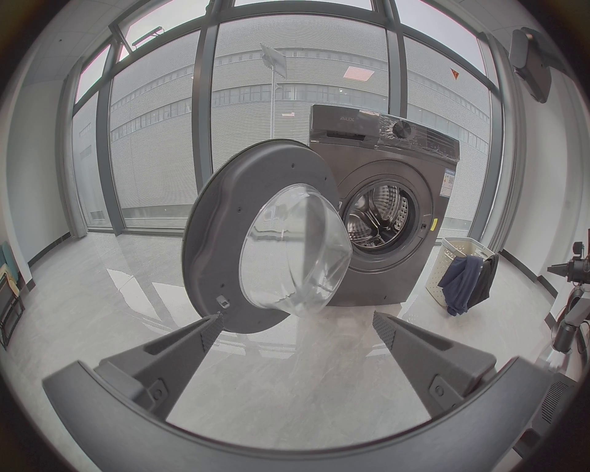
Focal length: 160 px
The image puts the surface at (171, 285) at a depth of 812 mm.
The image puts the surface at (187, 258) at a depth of 208 mm.
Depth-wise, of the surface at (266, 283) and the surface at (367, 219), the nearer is the surface at (266, 283).
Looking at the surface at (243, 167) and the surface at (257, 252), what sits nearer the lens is the surface at (243, 167).
